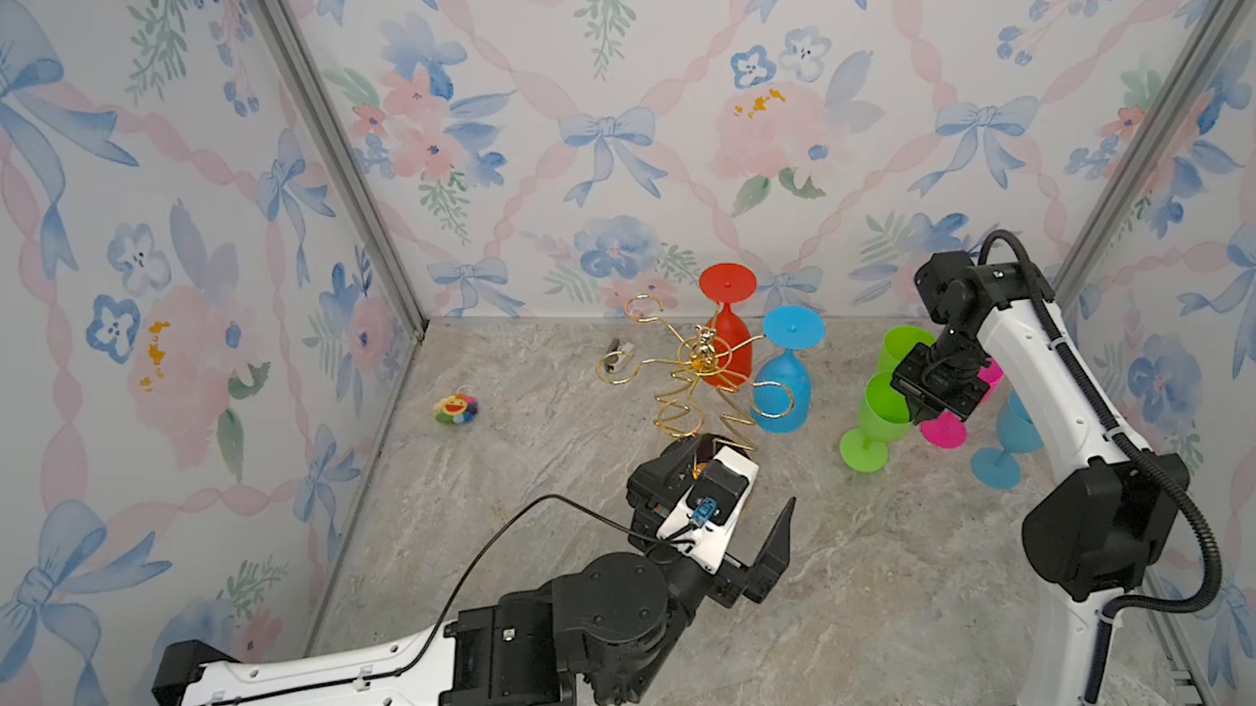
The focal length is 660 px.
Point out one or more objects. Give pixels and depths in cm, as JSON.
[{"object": "colourful small toy", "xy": [455, 410], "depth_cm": 108.6}, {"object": "red wine glass", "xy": [725, 284], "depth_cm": 85.4}]
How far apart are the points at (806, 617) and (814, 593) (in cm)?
3.6
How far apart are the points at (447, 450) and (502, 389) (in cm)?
14.1
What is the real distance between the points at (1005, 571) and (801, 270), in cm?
59.4
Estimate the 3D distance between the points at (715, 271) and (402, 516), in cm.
59.0
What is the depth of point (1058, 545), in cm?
55.6
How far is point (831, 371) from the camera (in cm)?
116.6
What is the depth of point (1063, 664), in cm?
60.8
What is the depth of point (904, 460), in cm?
104.4
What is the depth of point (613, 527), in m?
0.42
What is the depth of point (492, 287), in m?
1.22
